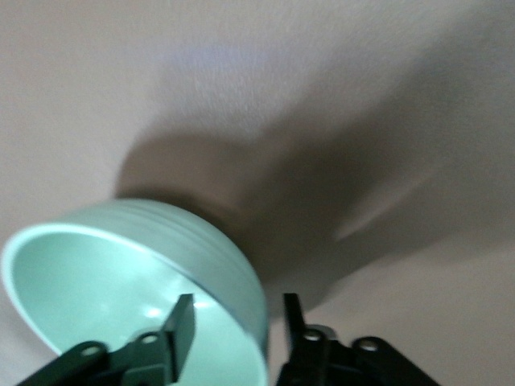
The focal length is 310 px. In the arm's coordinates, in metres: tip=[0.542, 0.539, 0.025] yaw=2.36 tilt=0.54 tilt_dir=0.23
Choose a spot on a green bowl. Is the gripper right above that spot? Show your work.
Green bowl: at (100, 273)
Going straight down, the gripper lands at: (252, 276)
Error right in the image ≈ -0.086 m
Error up in the image ≈ 0.002 m
Image right, in the arm's axes = (cos(yaw), sin(yaw)) = (cos(2.36), sin(2.36)) = (-0.710, 0.704)
Image up, in the arm's axes = (-sin(yaw), cos(yaw)) = (-0.704, -0.710)
Move = error right × image right + error up × image up = -0.086 × (-0.710, 0.704) + 0.002 × (-0.704, -0.710) = (0.060, -0.062) m
New position = tip + move = (0.542, 0.539) + (0.060, -0.062) = (0.602, 0.477) m
Distance to move = √(0.060² + (-0.062)²) = 0.086 m
Lined up (within 0.02 m)? 0.086 ≥ 0.02, so no
